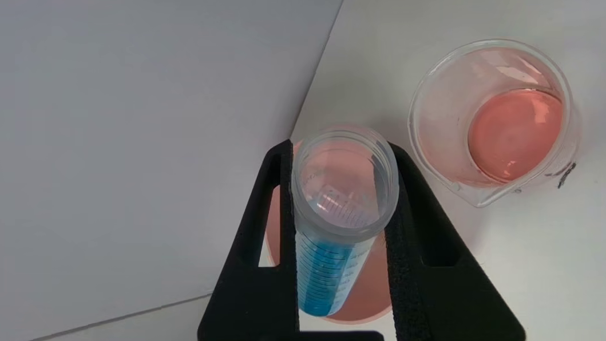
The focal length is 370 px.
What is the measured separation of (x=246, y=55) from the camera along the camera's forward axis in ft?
1.086

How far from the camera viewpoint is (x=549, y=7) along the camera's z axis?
0.875 ft

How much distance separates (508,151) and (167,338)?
1.336 ft

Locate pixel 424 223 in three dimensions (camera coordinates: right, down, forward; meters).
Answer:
(0.030, 0.013, 0.092)

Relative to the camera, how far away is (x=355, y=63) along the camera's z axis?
1.217ft

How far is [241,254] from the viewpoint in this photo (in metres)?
0.084

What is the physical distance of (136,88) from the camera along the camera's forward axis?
276mm

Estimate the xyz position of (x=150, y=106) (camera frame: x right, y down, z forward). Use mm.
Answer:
(-120, -51, 290)

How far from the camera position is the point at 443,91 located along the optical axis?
0.238 meters

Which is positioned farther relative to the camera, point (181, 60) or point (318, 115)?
point (318, 115)

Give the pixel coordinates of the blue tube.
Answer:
(324, 260)

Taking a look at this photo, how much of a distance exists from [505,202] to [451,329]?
0.253 meters

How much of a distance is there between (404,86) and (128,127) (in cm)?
23.9

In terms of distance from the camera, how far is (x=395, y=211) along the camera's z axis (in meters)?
0.098

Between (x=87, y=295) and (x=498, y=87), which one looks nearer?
(x=498, y=87)

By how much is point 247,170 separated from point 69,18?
214 mm

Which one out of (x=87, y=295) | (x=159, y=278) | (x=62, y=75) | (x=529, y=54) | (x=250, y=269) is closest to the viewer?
(x=250, y=269)

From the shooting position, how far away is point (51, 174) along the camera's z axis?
0.857 feet
